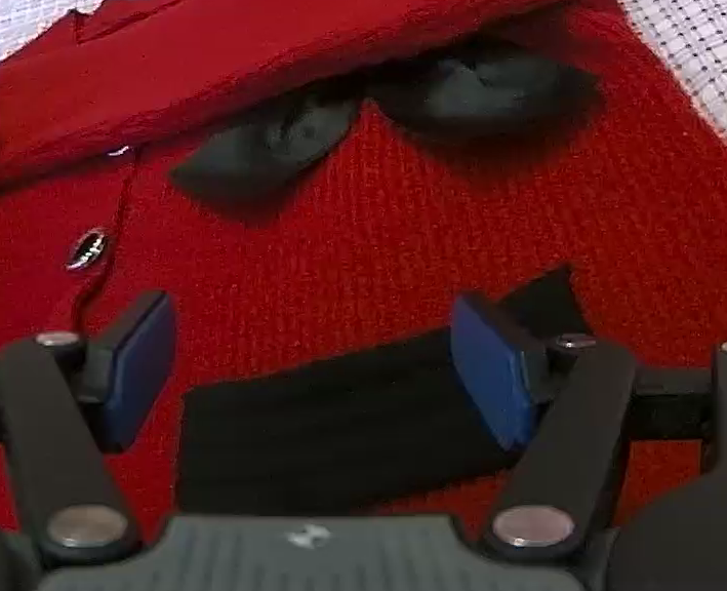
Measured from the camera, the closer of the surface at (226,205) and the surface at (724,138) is the surface at (724,138).
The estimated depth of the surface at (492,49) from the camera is 25.9 centimeters.
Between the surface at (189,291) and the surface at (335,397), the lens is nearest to the surface at (335,397).
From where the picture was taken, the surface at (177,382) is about 23.0 centimeters away.
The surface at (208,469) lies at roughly 20.7 centimeters from the camera.
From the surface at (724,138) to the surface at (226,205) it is 17.0 centimeters.
